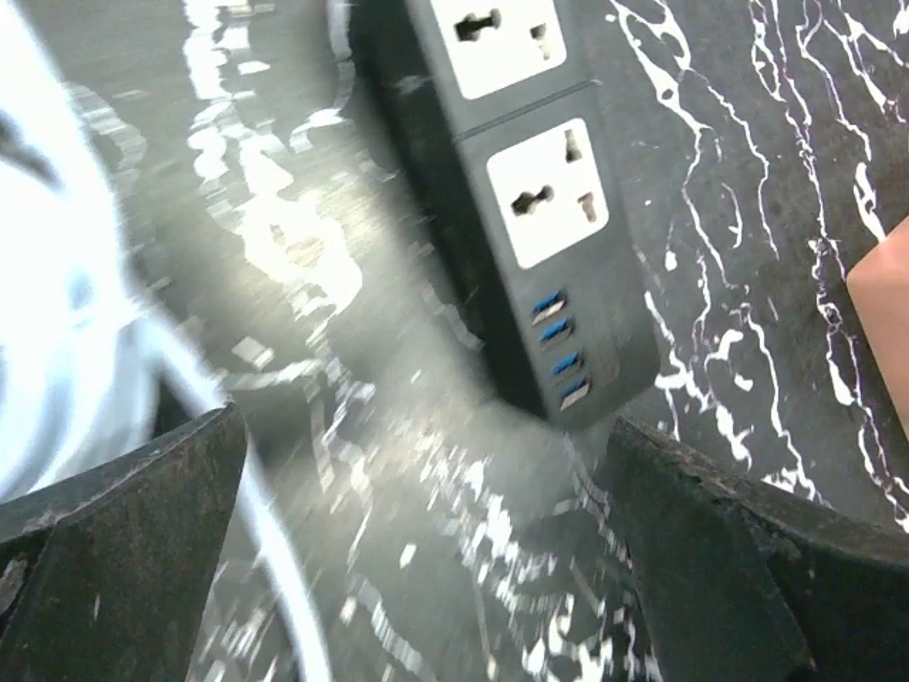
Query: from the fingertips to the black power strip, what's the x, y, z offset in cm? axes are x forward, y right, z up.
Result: (1.5, 1.5, 9.1)
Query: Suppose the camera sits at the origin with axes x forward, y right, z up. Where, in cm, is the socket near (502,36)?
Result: (16.5, 1.9, 8.4)
